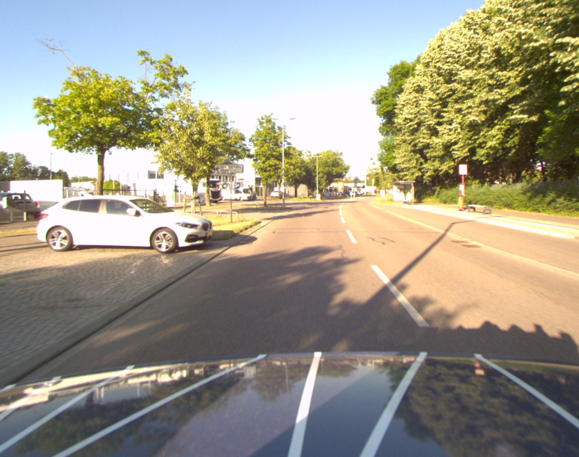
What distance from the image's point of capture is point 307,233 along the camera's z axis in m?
12.6

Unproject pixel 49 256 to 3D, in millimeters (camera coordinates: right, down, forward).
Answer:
(-6058, 675, 8739)

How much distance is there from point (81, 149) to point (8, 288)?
37.8ft

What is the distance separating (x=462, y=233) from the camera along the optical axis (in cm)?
1166

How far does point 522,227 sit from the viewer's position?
437 inches

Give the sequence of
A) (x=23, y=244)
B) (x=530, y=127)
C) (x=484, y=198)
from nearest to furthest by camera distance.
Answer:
1. (x=23, y=244)
2. (x=530, y=127)
3. (x=484, y=198)

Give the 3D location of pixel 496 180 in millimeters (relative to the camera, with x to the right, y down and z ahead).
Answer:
(19350, -4437, 26922)

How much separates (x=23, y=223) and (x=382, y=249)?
1695 cm

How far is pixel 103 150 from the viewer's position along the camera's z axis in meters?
16.5

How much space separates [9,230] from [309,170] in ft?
173

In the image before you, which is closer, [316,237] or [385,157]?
[316,237]

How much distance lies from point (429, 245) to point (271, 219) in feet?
36.6

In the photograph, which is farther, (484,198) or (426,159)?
(426,159)

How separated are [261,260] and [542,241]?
8605mm

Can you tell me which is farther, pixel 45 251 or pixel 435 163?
pixel 435 163

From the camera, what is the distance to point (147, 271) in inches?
281

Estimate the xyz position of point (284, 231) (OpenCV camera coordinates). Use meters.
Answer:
(-0.14, 0.09, 13.81)

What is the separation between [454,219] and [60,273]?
16076 mm

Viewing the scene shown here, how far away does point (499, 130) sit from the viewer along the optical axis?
19872 mm

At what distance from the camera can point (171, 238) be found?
8.29 meters

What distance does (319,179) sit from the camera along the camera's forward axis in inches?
2495

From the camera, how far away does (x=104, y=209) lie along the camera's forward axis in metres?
8.54

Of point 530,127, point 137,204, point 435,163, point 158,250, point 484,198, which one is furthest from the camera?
point 435,163
